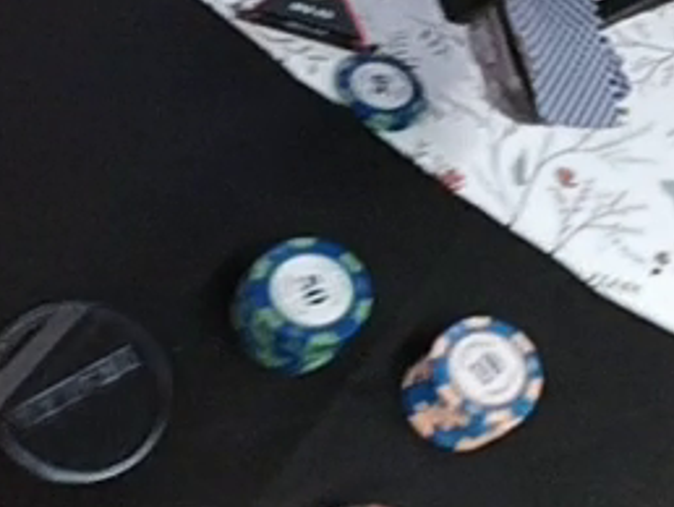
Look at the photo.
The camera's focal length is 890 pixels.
Question: Guess how far the spot at <272, 286> is from the lens.
Answer: 29.8 centimetres

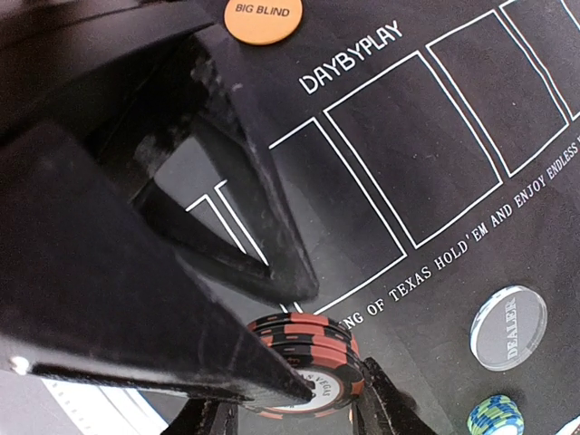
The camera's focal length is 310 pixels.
Question: Guess how far the spot at <308, 130> is from the lens.
Answer: 16.9 centimetres

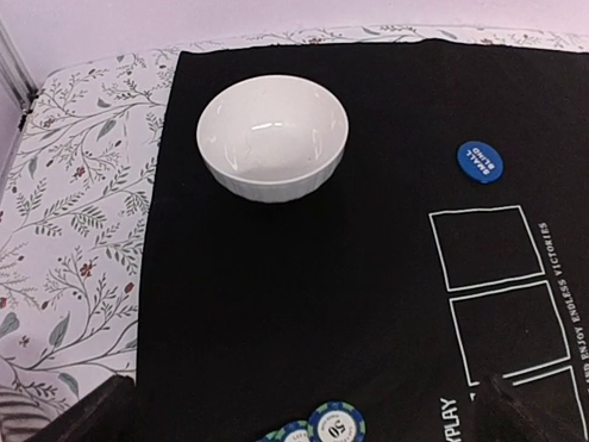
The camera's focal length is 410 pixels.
Question: Guess how far the spot at <198, 355> is from the lens.
Answer: 28.3 centimetres

